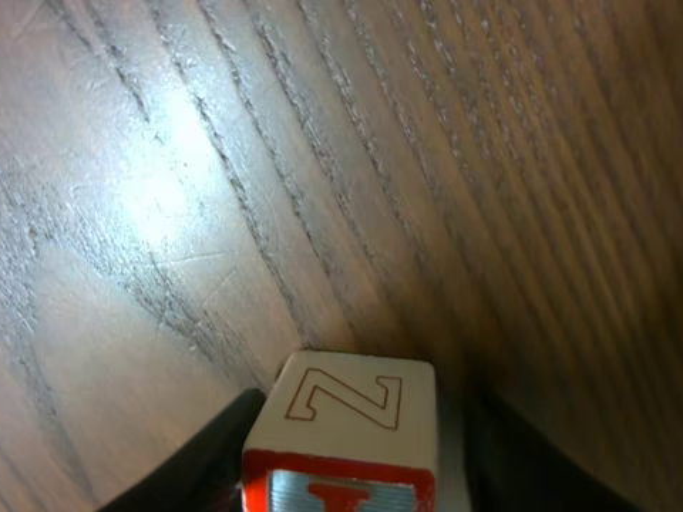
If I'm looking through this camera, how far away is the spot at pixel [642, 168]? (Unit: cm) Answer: 7.6 centimetres
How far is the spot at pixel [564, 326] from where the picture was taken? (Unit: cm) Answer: 8.6 centimetres
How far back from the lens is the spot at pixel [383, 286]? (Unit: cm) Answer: 9.0 centimetres
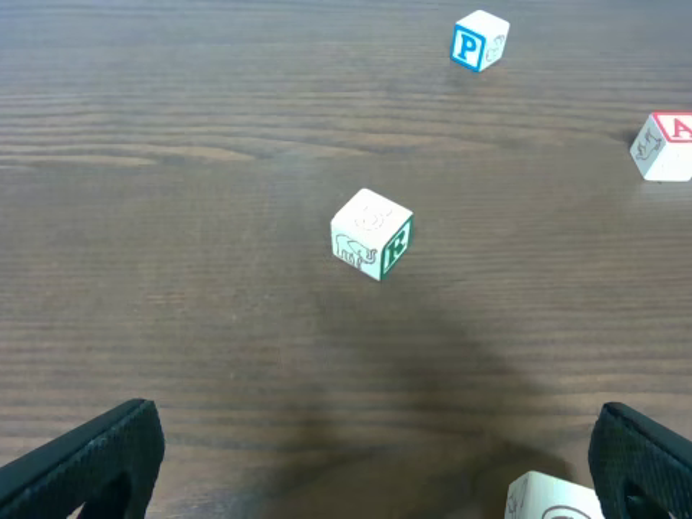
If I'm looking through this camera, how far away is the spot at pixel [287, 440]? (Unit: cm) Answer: 19.7 centimetres
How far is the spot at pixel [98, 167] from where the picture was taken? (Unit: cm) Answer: 29.7 centimetres
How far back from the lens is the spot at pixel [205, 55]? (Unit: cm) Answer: 37.3 centimetres
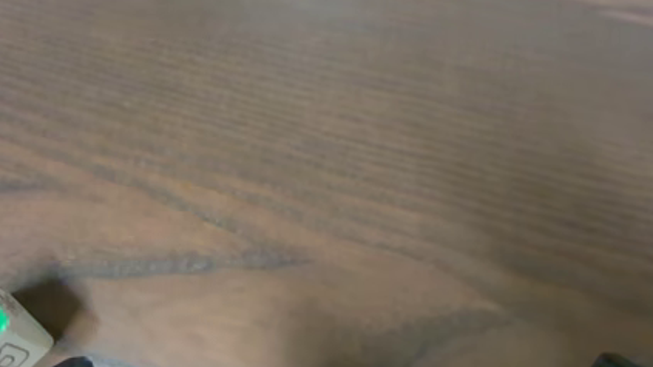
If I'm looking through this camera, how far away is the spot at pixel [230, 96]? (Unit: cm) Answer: 23.3 centimetres
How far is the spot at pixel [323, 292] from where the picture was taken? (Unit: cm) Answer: 18.8 centimetres
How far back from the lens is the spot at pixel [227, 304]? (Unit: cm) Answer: 18.5 centimetres
